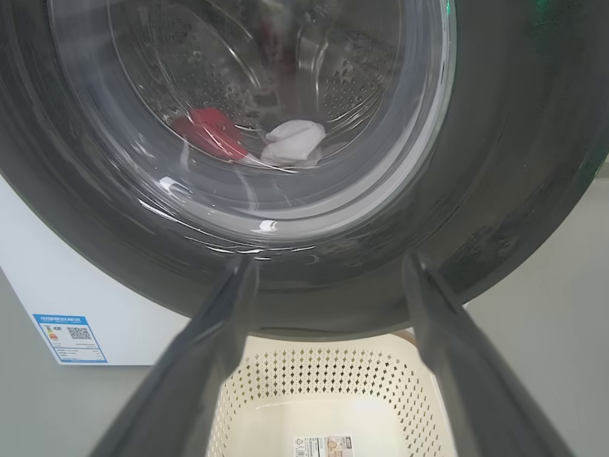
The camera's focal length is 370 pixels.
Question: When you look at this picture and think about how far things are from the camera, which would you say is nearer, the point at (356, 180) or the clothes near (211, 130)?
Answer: the point at (356, 180)

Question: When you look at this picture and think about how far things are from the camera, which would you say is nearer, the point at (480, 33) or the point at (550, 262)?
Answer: the point at (480, 33)

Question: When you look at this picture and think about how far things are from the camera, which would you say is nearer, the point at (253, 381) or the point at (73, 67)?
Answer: the point at (73, 67)

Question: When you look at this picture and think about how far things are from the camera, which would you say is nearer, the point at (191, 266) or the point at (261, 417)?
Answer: the point at (191, 266)

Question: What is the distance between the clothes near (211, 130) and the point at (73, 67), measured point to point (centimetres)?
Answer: 16.1 cm

